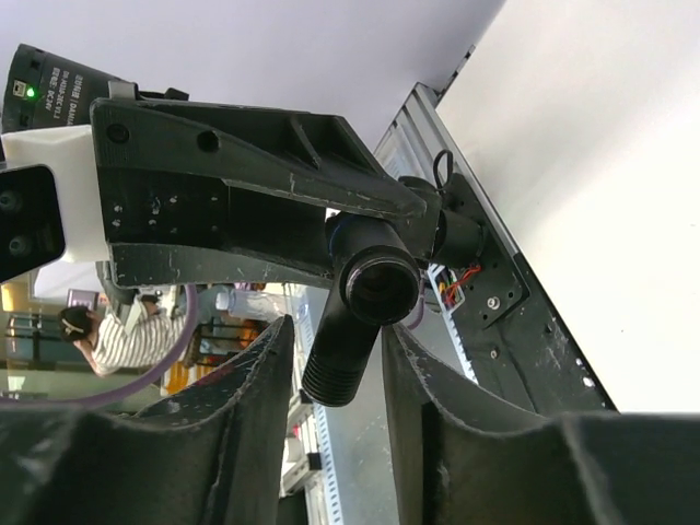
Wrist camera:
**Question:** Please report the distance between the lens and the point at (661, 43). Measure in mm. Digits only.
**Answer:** 352

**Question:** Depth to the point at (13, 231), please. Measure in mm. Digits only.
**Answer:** 161

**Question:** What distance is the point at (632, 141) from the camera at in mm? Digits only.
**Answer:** 359

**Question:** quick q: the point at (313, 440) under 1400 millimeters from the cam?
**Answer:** yes

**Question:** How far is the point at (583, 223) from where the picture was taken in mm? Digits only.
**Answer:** 387

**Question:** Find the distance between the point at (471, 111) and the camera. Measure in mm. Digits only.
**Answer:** 549

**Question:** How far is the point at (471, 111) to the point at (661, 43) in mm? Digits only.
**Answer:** 222

